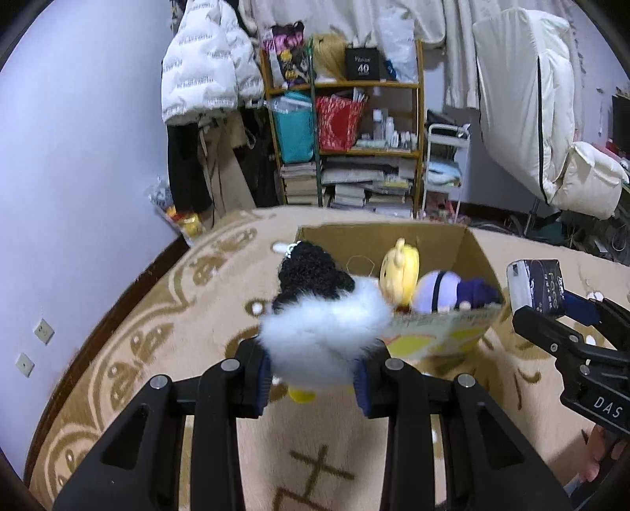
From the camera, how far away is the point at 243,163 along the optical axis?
113.6 centimetres

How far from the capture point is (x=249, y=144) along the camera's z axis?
3.656 ft

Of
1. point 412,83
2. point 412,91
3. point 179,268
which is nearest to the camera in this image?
point 179,268

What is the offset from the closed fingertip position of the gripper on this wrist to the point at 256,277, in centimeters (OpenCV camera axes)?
(-9.4, 0.1, 28.1)

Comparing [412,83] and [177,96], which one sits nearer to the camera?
[177,96]

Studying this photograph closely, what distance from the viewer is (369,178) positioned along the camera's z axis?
1.10m

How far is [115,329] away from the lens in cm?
85.6

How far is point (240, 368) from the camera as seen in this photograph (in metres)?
0.07

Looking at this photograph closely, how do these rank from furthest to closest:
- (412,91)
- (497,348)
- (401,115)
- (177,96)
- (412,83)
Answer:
(401,115) → (412,91) → (412,83) → (177,96) → (497,348)

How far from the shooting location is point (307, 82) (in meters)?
0.88

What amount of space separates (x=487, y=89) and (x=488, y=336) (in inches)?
40.07

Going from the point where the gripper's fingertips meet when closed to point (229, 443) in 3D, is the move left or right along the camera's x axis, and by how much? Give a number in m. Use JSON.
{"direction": "left", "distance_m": 0.020}

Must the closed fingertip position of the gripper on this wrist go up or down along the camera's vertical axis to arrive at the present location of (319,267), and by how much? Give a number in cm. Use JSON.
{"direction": "up", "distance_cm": 3.0}

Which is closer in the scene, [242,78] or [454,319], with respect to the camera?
[454,319]

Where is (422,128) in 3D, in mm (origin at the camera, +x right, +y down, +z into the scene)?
(471, -546, 850)

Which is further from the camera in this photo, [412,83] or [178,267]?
[412,83]

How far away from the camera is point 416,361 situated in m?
0.27

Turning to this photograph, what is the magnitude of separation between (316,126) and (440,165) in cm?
59.7

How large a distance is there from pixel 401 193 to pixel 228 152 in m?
0.85

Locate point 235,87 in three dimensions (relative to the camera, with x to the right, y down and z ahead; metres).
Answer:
(-0.285, -0.638, 0.717)

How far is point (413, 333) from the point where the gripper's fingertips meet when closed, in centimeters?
15.1

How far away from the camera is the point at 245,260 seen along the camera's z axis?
451 mm

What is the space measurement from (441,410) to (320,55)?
116.8 cm

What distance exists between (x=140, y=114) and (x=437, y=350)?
55.77 inches

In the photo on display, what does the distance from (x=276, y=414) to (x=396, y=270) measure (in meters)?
0.22

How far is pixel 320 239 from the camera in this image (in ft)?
1.10

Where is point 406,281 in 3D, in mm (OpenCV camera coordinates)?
(106, 27, 255)
